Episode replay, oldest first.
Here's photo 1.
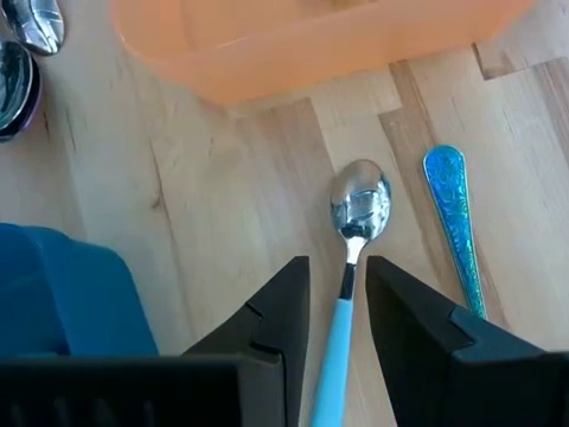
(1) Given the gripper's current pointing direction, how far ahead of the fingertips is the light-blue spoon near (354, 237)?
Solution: The light-blue spoon near (354, 237) is 7.7 cm ahead.
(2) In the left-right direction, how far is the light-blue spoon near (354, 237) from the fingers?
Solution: My estimate is 1.1 cm to the right.
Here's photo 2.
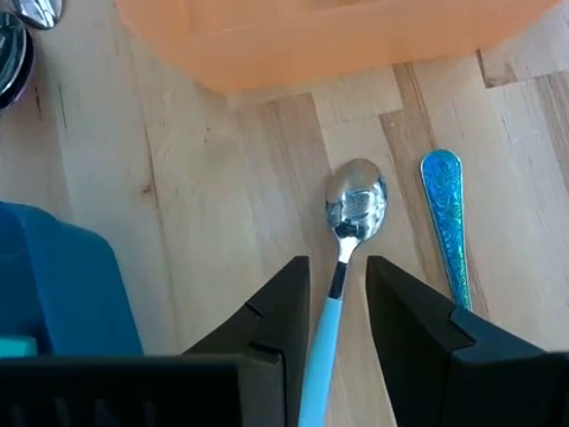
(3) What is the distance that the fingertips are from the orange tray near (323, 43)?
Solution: approx 9.8 cm
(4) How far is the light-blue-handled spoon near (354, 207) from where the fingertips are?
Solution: 8.3 cm away.
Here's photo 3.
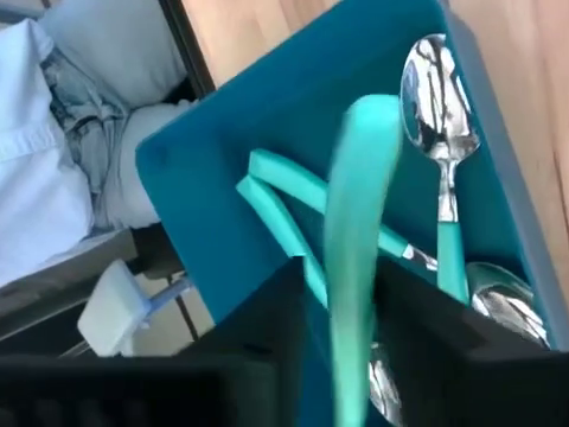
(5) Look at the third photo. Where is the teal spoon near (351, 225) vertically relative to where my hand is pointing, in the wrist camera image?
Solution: Just 1.7 cm up.
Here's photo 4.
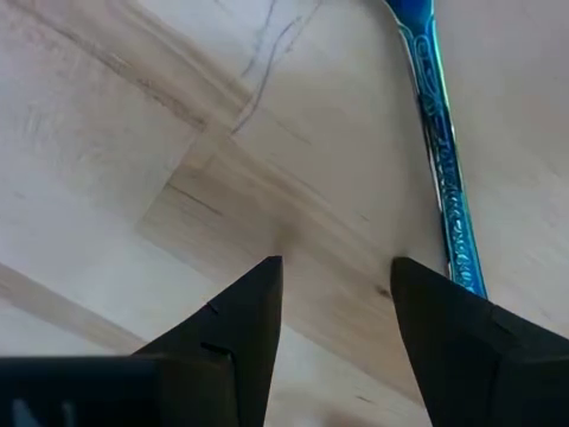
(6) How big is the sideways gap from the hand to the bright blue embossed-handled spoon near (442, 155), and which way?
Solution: I'd say 1.7 cm to the right.
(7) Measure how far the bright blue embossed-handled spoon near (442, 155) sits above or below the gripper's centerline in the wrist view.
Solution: Shift 3.8 cm up to line up.
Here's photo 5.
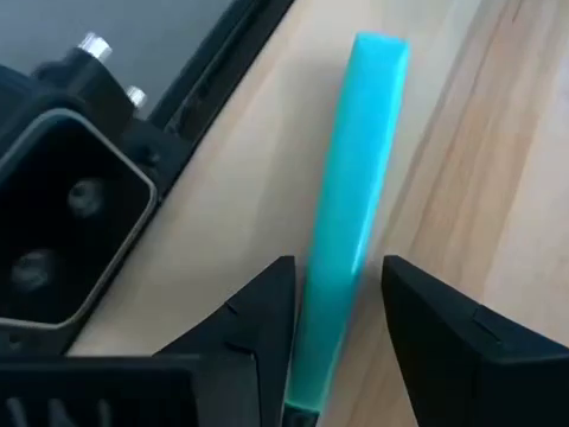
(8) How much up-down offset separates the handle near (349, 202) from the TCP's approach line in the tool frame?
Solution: Just 2.1 cm up.
